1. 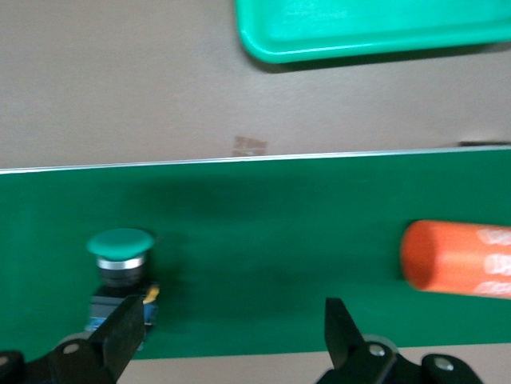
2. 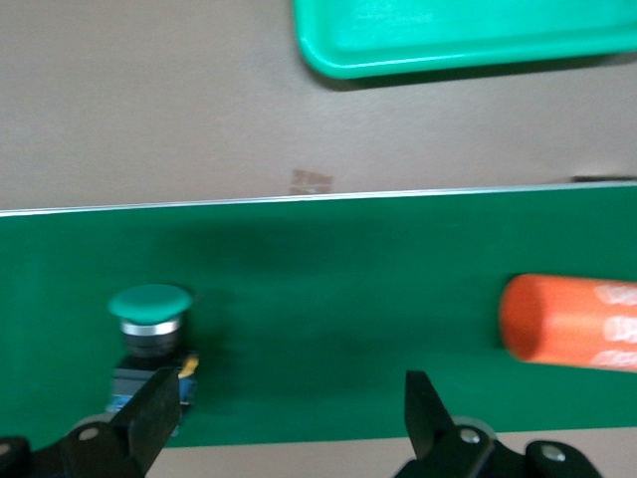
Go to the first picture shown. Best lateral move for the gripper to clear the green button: right.
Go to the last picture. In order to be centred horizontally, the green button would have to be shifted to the right.
